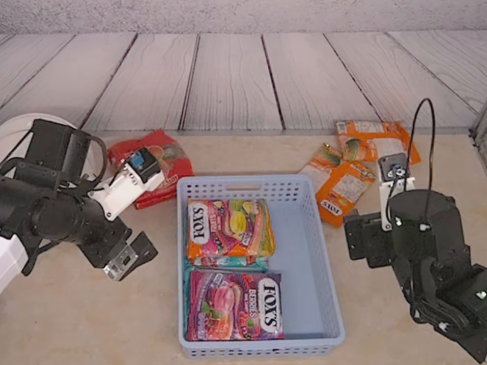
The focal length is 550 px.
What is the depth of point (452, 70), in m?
1.154
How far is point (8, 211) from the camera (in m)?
0.510
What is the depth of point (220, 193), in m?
1.067
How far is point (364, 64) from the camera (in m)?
1.138
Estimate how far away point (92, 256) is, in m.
0.673
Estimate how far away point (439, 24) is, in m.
1.067
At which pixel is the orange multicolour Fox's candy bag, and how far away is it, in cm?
(219, 231), 101.7 cm
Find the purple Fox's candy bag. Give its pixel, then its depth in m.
(222, 306), 0.883 m
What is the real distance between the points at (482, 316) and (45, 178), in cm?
44.9
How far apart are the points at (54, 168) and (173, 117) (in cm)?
67.8
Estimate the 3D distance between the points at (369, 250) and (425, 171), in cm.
53.1
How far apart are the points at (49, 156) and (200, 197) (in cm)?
51.8
